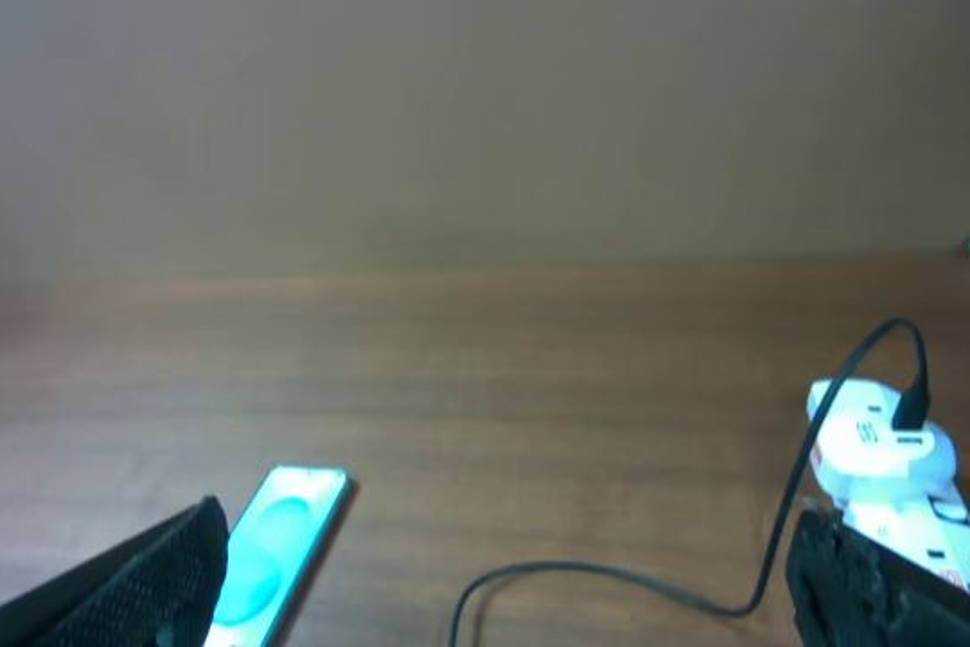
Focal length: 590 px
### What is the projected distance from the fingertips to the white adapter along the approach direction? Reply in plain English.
Still 19.1cm.

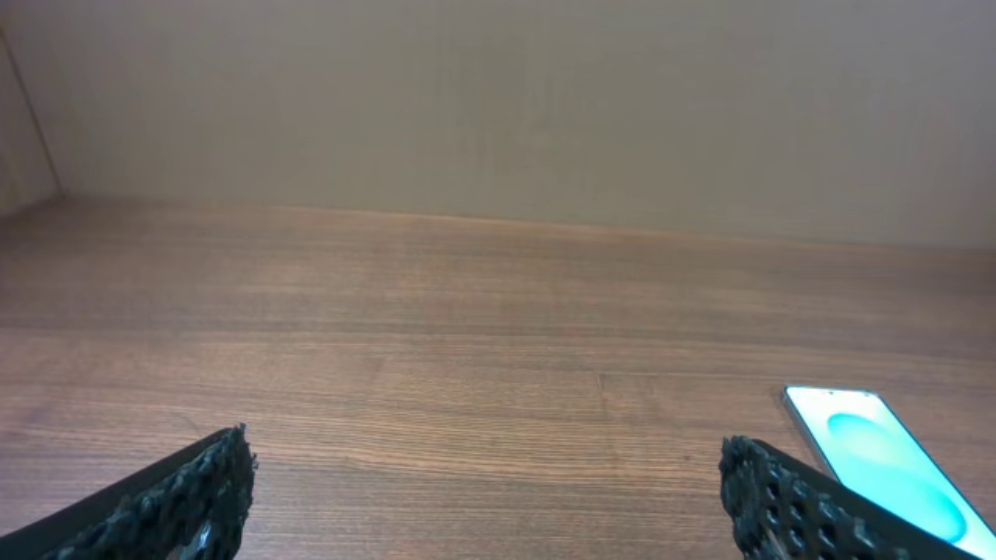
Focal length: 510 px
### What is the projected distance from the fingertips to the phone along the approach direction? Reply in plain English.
Still 16.0cm.

